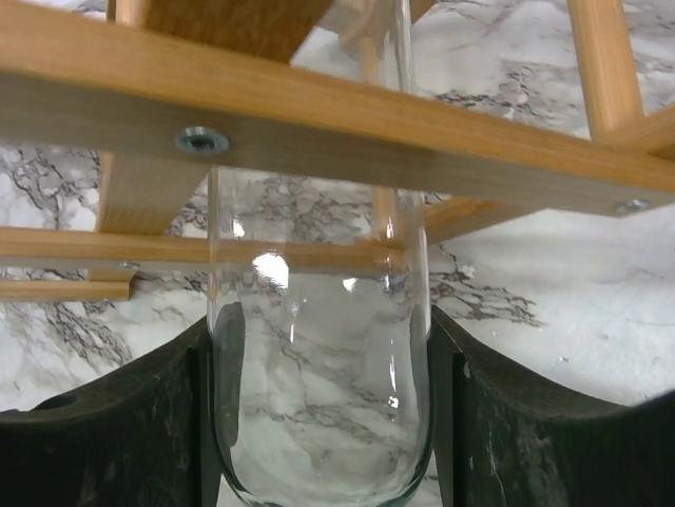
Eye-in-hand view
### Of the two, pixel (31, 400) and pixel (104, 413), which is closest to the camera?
Pixel (104, 413).

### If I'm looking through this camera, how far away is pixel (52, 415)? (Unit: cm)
6.4 cm.

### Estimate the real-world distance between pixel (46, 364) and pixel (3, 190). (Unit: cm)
12.1 cm.

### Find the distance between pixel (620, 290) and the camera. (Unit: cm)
18.5 cm.

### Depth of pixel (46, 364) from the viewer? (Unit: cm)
26.5 cm.

